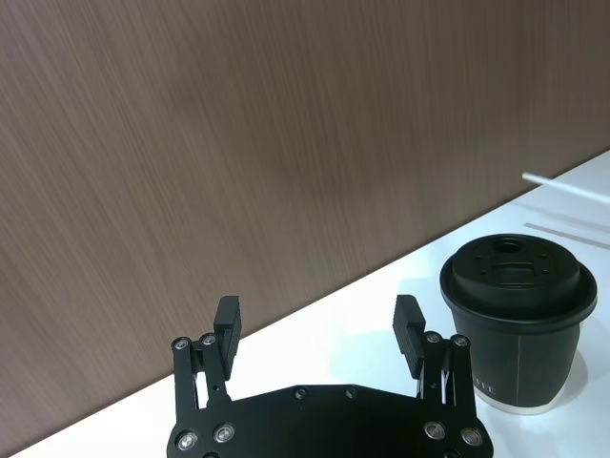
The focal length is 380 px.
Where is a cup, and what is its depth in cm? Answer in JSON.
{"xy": [519, 295], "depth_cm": 21.5}
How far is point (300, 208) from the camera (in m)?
0.400
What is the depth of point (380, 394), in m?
0.125
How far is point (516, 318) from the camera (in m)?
0.215
